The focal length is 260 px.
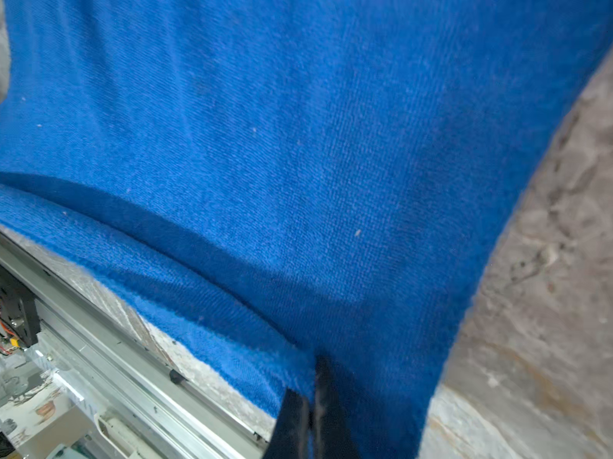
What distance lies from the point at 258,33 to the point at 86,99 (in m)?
0.099

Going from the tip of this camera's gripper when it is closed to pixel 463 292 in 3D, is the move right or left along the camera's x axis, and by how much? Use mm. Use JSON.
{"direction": "right", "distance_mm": 51}

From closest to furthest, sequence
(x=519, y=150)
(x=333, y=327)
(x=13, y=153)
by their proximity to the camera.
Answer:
1. (x=519, y=150)
2. (x=333, y=327)
3. (x=13, y=153)

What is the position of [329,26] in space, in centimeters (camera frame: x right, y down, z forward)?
(0.6, -5.1, 6.8)

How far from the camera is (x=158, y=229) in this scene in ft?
0.392

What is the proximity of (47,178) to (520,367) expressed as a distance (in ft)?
0.787

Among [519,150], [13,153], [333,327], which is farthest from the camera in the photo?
[13,153]

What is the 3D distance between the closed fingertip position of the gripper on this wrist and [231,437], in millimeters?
139

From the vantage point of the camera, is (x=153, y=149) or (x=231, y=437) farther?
(x=231, y=437)

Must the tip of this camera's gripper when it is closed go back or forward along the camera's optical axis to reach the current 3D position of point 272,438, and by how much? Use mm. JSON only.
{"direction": "back", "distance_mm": 33}

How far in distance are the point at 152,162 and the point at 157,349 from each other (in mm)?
138

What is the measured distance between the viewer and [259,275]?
103 mm

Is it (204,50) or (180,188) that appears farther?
(180,188)

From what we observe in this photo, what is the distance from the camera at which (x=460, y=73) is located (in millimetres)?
63

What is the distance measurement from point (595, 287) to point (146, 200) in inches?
6.43

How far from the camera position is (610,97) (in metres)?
0.059

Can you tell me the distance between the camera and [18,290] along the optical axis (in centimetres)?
27.5

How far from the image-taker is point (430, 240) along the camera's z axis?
3.15 inches

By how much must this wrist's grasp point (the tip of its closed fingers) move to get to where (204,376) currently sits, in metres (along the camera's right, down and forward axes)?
(-0.066, 0.040, 0.074)

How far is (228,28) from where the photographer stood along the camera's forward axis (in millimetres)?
81

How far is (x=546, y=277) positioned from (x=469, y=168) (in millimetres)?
39

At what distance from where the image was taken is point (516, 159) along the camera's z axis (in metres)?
0.068

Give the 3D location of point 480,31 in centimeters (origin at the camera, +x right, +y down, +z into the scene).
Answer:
(4.1, -4.4, 5.9)

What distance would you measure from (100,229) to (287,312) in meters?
0.101

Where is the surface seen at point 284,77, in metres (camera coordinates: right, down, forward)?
(-0.007, -0.043, 0.077)

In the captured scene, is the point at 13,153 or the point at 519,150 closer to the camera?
the point at 519,150

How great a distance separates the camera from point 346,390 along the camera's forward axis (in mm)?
97
